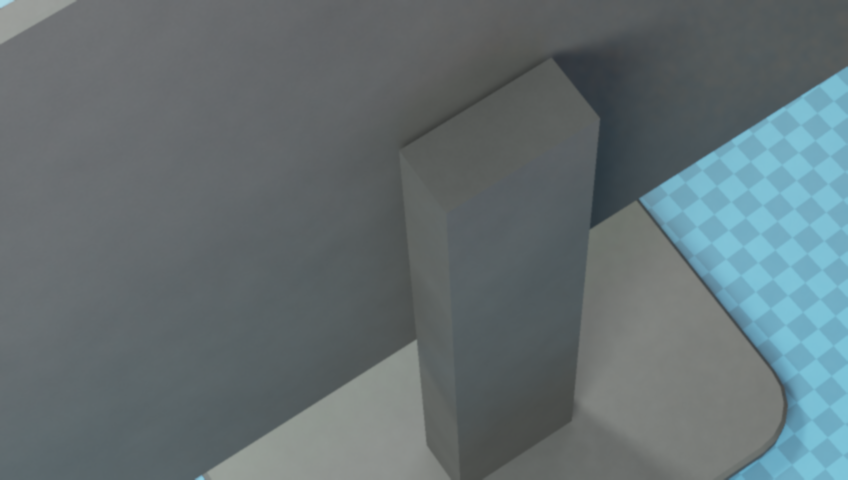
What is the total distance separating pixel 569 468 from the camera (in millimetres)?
883

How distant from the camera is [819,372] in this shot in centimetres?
90.7

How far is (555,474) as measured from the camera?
0.882 m

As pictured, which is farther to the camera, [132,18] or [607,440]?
[607,440]

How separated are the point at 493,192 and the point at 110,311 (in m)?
0.117

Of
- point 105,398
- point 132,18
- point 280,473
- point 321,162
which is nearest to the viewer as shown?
point 132,18

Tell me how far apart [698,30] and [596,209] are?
3.99 inches

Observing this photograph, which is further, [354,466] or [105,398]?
[354,466]

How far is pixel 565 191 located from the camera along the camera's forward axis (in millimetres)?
677

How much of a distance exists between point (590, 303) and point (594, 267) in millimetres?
17

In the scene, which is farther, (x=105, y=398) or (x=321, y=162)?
(x=105, y=398)

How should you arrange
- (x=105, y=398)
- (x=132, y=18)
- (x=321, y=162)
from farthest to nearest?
(x=105, y=398) → (x=321, y=162) → (x=132, y=18)

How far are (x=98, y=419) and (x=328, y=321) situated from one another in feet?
0.291

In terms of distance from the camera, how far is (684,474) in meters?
0.880

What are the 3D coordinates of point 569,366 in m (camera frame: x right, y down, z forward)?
(0.055, 0.048, 0.828)

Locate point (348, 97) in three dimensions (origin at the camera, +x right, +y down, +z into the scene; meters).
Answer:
(-0.021, -0.039, 0.599)

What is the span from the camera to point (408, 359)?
0.904 m

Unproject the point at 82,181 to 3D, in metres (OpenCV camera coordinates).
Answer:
(-0.086, -0.015, 0.549)

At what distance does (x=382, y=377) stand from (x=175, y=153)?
348 mm

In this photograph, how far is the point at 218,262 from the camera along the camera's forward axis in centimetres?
63.5

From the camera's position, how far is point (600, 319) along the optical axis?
35.79 inches

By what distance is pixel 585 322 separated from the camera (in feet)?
2.981

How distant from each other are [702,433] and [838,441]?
58mm
